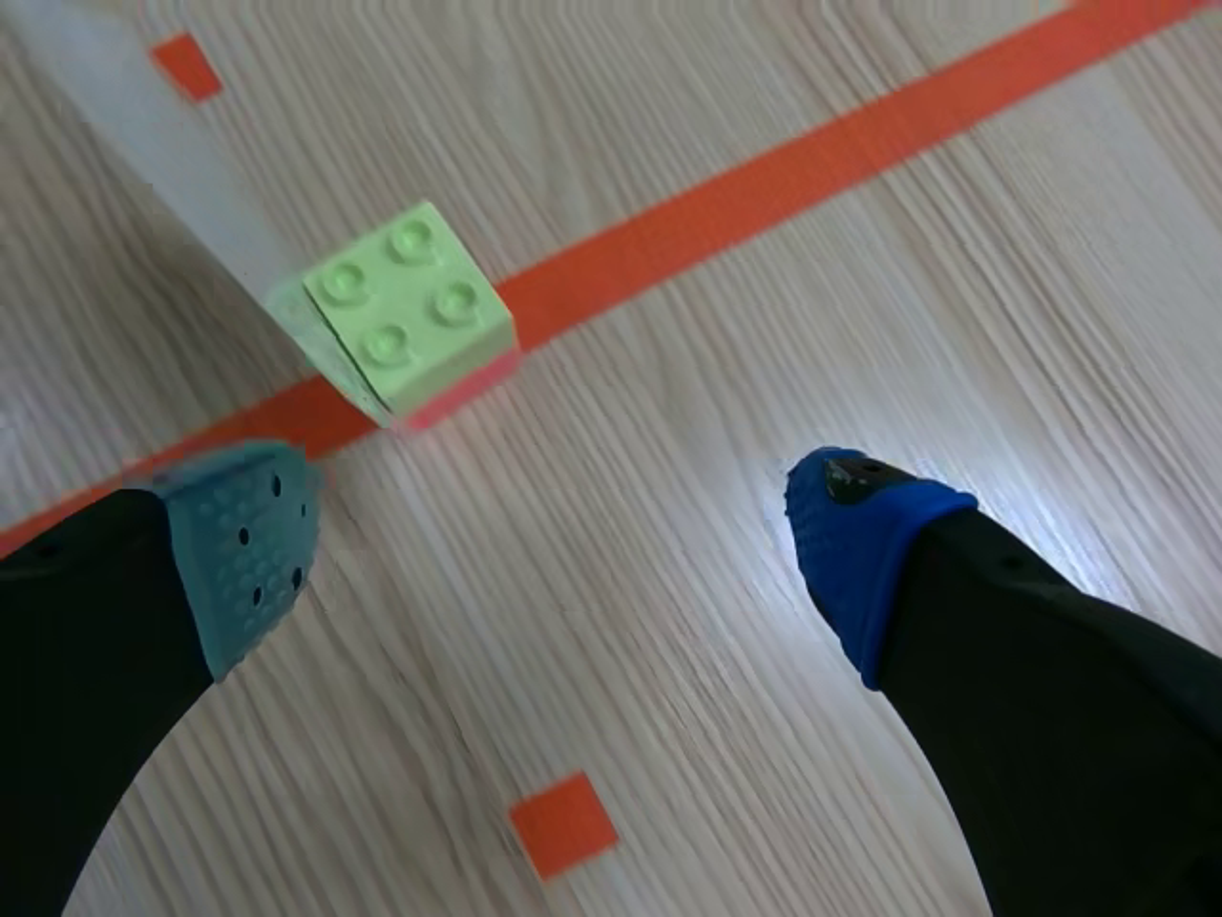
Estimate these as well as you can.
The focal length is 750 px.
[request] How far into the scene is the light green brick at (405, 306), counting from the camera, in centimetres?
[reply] 15.2 centimetres
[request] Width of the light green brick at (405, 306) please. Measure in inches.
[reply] 1.2 inches
